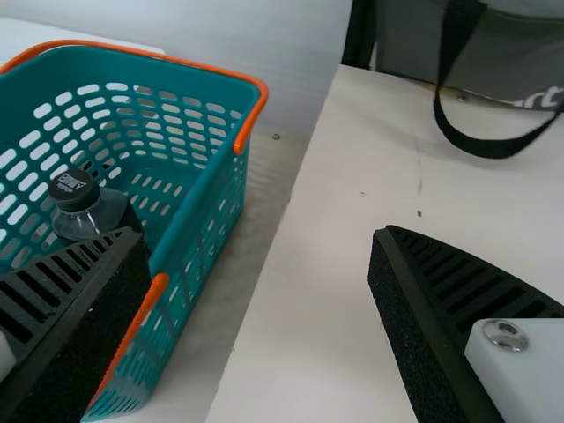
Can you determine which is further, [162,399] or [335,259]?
[162,399]

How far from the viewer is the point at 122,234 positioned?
0.362 ft

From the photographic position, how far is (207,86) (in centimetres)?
40.9

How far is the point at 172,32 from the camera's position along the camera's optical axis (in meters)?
0.73

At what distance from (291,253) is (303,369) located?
0.10 meters

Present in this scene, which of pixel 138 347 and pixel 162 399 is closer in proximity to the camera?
pixel 138 347

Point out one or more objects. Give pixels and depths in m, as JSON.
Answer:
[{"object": "black-capped bottle", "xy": [92, 215], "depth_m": 0.330}]

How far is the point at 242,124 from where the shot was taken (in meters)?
0.31

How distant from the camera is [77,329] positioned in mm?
74

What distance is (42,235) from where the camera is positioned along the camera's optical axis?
417 millimetres

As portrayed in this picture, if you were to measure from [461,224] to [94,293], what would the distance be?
1.104ft

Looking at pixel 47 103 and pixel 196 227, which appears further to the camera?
pixel 47 103

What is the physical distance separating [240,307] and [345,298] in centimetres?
17.6

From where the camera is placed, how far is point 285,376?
25.3cm

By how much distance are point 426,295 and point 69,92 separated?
0.47 m

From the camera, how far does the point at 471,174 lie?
37.3cm

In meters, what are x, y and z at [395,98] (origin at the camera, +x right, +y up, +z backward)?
(0.147, 0.140, -0.445)

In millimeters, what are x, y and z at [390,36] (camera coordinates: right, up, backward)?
(127, 198, -398)
